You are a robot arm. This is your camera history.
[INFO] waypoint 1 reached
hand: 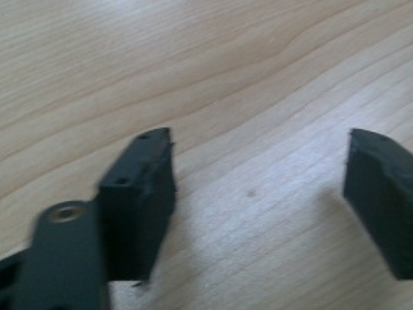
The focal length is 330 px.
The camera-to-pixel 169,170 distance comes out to 0.09 m.
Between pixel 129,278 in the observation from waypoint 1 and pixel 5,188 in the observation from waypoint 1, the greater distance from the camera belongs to pixel 5,188 in the observation from waypoint 1.
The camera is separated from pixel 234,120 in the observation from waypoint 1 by 0.13 m.
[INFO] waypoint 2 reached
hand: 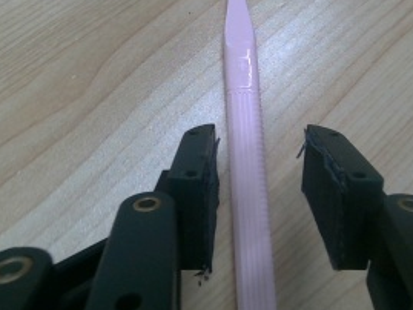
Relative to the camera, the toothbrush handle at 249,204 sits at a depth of 0.12 m.
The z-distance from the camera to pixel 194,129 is 0.10 m.
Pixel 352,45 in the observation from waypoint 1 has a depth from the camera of 0.14 m.
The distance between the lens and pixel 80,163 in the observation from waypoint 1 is 0.12 m.
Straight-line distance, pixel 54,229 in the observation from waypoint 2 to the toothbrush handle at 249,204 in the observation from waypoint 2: 0.07 m.
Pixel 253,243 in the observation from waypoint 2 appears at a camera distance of 0.12 m.
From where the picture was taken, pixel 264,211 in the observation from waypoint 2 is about 0.12 m away.
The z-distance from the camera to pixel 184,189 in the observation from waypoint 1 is 0.12 m.
